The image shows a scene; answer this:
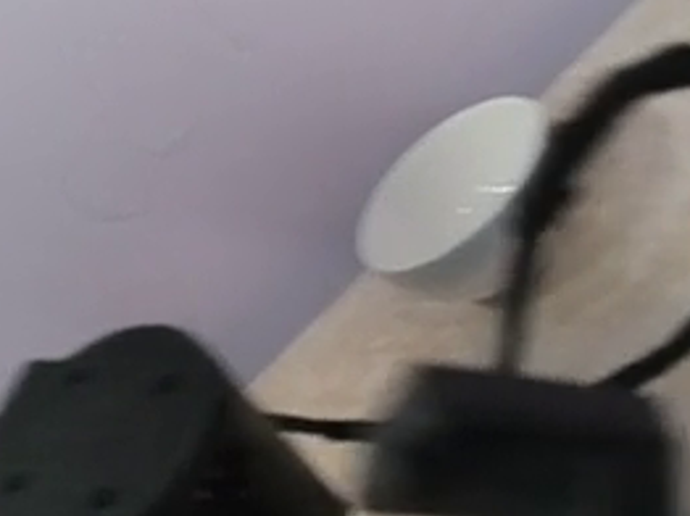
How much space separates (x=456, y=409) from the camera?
0.110 meters

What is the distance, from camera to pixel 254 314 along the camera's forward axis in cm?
88.4

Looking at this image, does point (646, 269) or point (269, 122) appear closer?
point (646, 269)

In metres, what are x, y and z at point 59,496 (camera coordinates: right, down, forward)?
(-0.056, 0.046, 0.257)

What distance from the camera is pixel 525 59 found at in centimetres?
87.7

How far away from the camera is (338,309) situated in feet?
2.708

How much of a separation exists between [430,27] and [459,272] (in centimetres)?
23.9

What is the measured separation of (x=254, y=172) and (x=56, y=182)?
0.409 ft

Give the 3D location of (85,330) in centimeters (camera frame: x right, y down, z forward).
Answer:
(-16.6, 4.6, 85.3)

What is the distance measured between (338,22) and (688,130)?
0.241m

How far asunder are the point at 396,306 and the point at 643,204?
0.551ft

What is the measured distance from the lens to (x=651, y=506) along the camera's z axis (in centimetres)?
10.8

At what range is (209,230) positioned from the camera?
2.800 feet

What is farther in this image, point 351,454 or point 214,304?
point 214,304

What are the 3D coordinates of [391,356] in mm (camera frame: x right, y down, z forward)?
(26, 55, 749)

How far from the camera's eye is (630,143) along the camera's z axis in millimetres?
730

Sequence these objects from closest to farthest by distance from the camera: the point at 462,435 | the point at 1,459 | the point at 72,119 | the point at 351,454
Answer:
the point at 462,435 → the point at 1,459 → the point at 351,454 → the point at 72,119

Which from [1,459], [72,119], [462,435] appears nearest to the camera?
[462,435]

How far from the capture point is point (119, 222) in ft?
2.735

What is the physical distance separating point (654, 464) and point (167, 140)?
73.2 cm

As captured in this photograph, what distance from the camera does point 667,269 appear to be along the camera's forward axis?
0.636m

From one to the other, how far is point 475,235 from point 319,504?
382 millimetres

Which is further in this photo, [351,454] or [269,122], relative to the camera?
[269,122]
